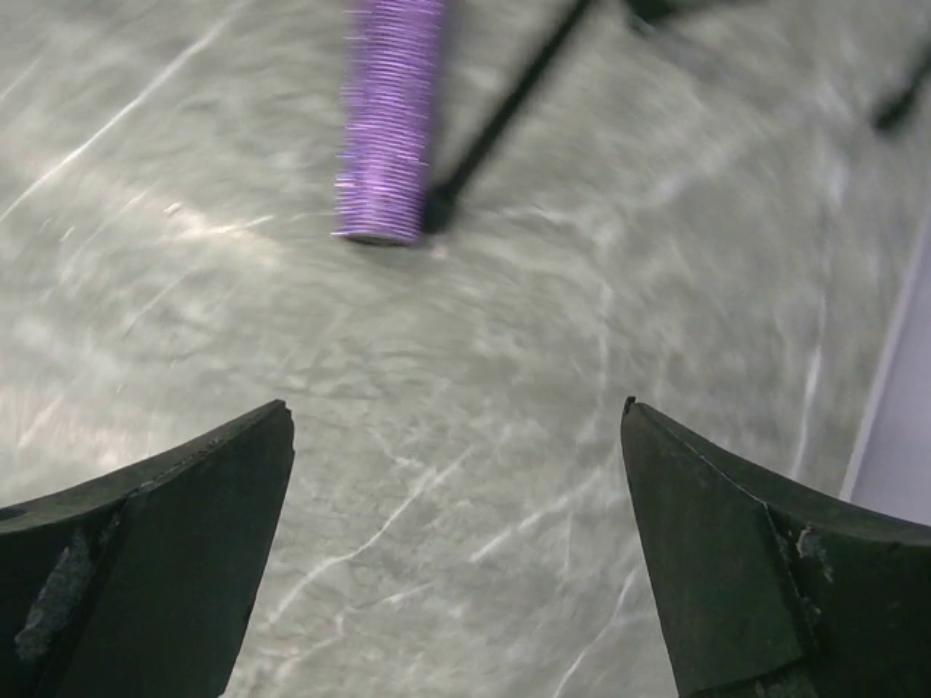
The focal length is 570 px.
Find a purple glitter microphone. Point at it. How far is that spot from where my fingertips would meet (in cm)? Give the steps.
Where the fingertips would meet: at (455, 416), depth ~ 14.9 cm
Purple glitter microphone: at (399, 32), depth ~ 25.7 cm
Ahead = object depth - fingertip depth = 25.7 - 14.9 = 10.8 cm
Right of the fingertips ~ -3.0 cm
Down from the fingertips ~ -16.0 cm
Distance = sqrt(ahead**2 + right**2 + down**2) = sqrt(10.8**2 + (-3.0)**2 + (-16.0)**2) = 19.5 cm
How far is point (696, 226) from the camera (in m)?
0.315
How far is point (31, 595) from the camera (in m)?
0.063
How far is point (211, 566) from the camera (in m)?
0.104
